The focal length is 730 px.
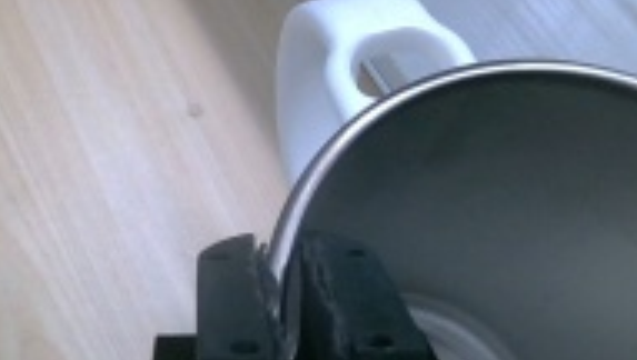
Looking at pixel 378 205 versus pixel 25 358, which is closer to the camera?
pixel 378 205

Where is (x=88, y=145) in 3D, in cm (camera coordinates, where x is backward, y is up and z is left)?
(-23.7, 1.2, 7.7)

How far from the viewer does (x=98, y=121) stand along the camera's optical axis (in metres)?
0.243

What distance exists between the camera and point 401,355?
0.077 meters

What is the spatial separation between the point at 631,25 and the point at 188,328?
0.239 meters

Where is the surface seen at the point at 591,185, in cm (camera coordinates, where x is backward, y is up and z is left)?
(-14.5, -0.1, -5.0)

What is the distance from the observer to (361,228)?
0.160m

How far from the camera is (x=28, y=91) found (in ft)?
0.798

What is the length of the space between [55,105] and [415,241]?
0.141 metres

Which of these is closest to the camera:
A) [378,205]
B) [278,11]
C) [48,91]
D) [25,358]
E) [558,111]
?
[558,111]

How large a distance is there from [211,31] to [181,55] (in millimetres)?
18

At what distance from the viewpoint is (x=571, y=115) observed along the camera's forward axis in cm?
13.6

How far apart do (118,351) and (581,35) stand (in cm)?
23.4

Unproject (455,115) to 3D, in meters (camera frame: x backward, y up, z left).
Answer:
(-0.135, 0.011, -0.023)

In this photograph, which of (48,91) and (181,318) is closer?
(181,318)

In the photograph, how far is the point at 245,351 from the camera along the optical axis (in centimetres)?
7.8

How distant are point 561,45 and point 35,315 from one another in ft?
0.771

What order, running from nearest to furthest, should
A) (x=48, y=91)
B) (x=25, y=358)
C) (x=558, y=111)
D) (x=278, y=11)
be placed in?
(x=558, y=111) < (x=25, y=358) < (x=48, y=91) < (x=278, y=11)

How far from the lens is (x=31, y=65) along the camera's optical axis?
0.822 ft

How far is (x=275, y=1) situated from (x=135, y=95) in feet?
0.255

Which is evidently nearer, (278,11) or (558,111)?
(558,111)

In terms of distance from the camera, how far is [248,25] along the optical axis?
289 millimetres

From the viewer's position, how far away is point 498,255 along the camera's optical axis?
0.550 feet
